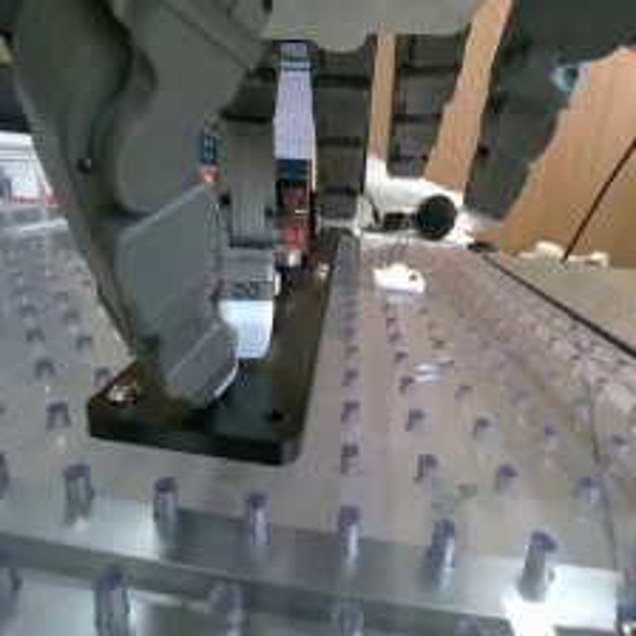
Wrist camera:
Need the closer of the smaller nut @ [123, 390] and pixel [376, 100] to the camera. the smaller nut @ [123, 390]
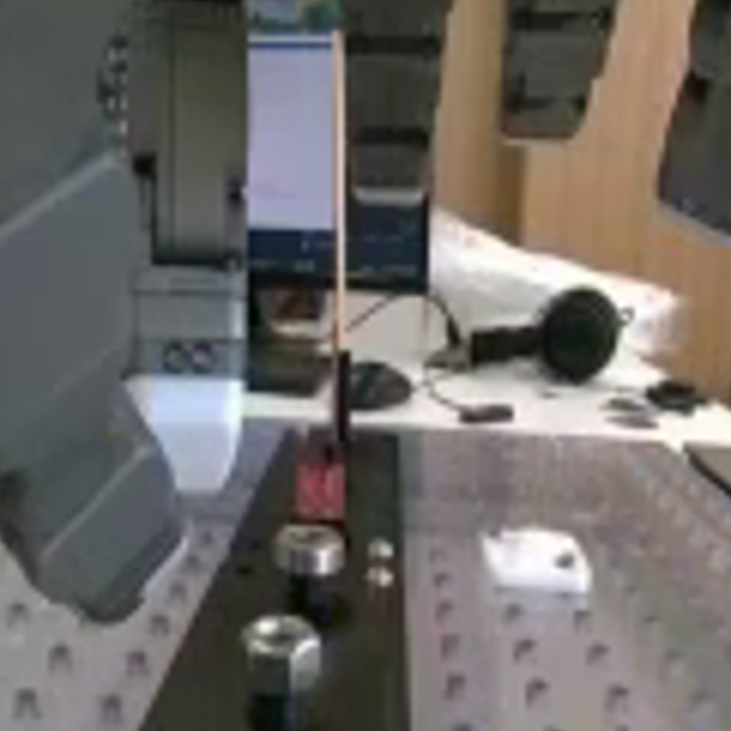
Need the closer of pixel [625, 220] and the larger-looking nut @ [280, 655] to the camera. the larger-looking nut @ [280, 655]
